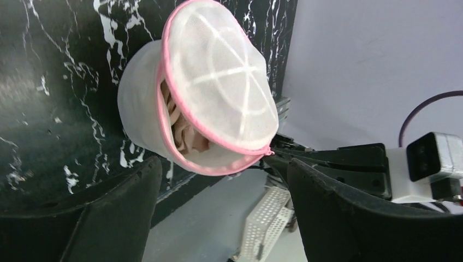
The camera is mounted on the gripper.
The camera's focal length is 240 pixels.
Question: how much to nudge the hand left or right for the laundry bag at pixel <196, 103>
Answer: left by 2.3 centimetres

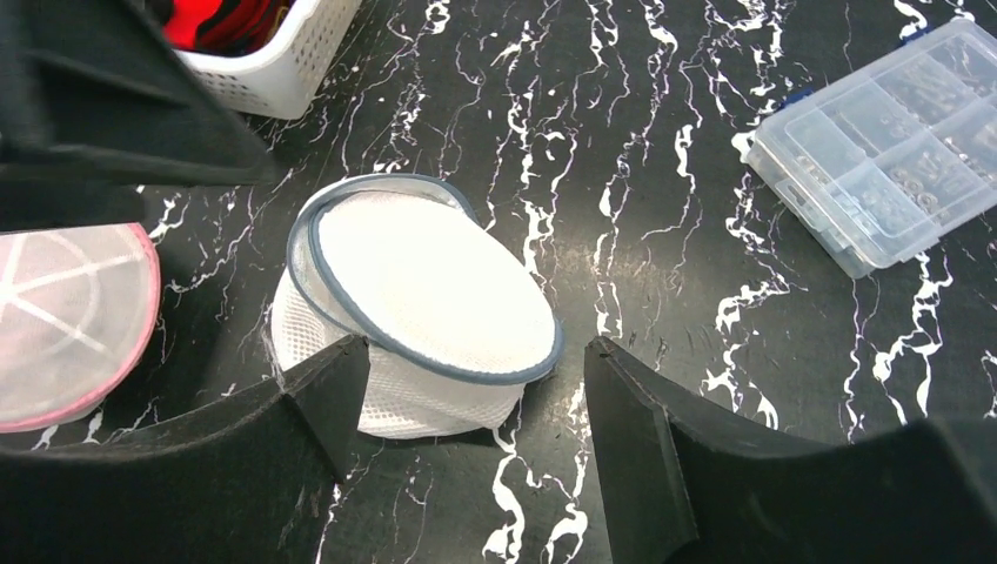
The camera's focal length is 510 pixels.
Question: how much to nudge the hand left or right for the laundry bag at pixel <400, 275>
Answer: left by 4.5 centimetres

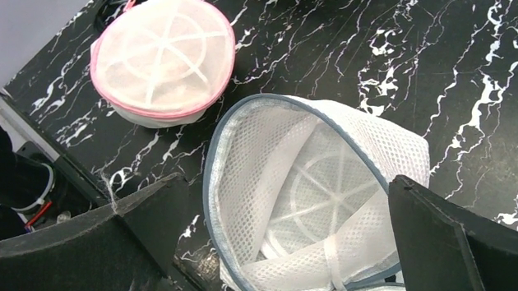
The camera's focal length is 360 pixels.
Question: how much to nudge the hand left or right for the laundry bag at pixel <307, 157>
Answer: right by 1.3 centimetres

